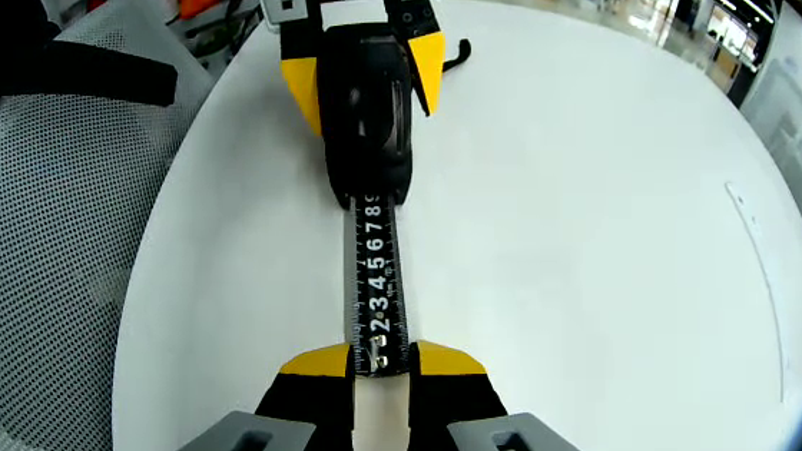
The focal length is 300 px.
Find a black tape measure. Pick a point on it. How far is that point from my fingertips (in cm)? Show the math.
Where the fingertips would meet: pixel (392, 331), depth ≈ 12.5 cm
Black tape measure: pixel (377, 315), depth ≈ 11.8 cm
Forward = object depth − fingertip depth = 11.8 − 12.5 = -0.7 cm
Right of the fingertips ≈ -0.6 cm
Down from the fingertips ≈ -1.1 cm
Distance = √(forward² + right² + down²) = √((-0.7)² + (-0.6)² + (-1.1)²) = 1.4 cm
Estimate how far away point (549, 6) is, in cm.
263.5
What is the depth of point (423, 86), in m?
0.168
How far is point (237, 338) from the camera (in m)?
0.130
